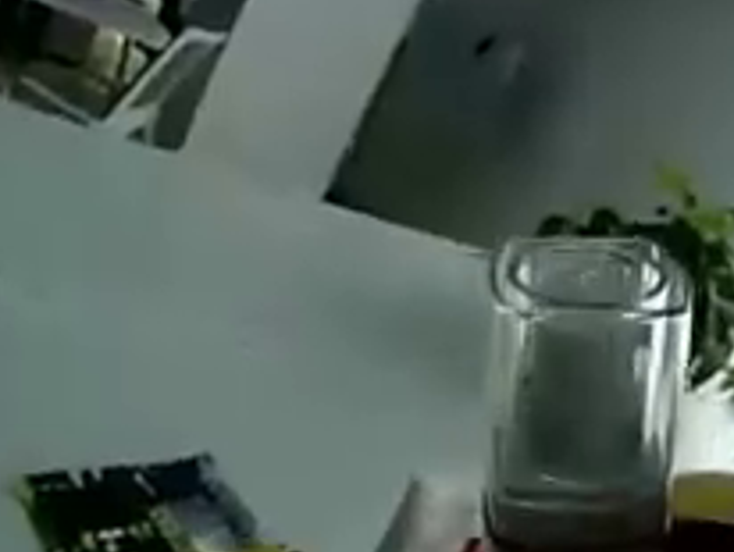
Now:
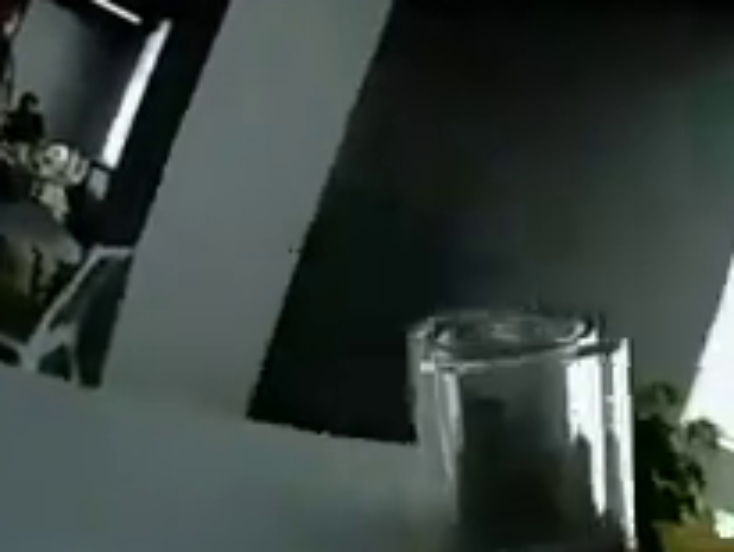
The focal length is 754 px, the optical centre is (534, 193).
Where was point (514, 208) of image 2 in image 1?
[609, 42]
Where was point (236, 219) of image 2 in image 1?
[330, 22]
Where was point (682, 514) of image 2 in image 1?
[731, 339]
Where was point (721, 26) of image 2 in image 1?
out of view
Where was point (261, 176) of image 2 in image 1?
out of view
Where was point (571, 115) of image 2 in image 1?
out of view
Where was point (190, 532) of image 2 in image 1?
[248, 291]
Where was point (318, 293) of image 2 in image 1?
[404, 106]
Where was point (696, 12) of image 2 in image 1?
out of view
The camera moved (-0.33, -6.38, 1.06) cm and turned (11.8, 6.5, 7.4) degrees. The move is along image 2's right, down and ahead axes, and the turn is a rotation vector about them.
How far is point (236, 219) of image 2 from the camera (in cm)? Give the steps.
In image 1: (330, 22)
Lens distortion: too large to triangulate
Depth by eye ≈ 292.1 cm
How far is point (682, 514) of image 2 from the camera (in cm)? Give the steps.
In image 1: (731, 339)
Lens distortion: too large to triangulate
Depth by eye ≈ 102.2 cm
